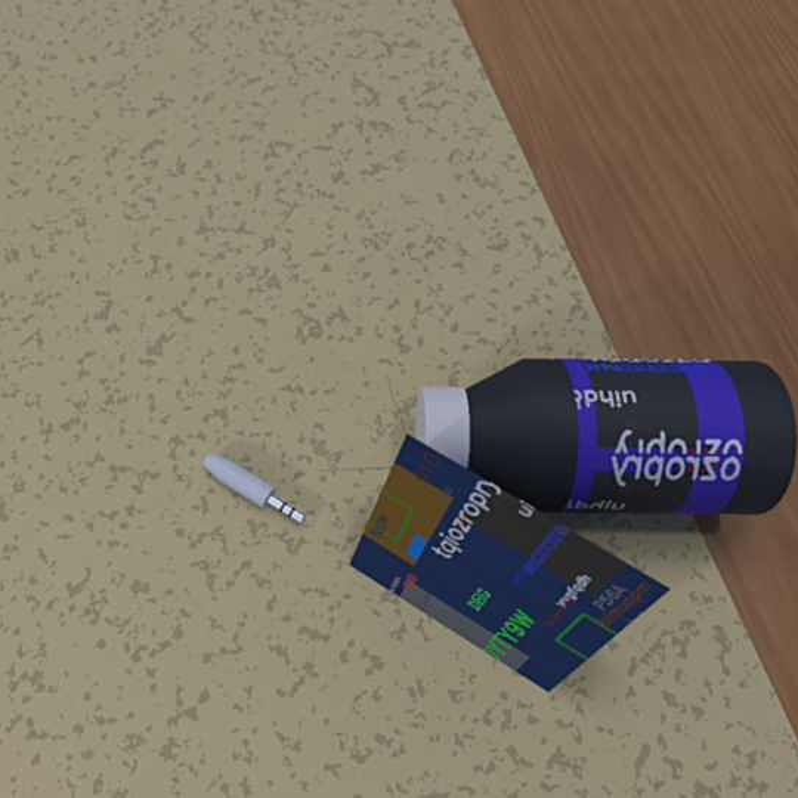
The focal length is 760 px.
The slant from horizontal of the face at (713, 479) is 50 deg.
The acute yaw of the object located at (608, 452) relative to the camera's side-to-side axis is 1 deg.
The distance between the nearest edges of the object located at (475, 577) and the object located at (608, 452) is 4 mm.
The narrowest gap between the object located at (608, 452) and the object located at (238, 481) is 39 mm.
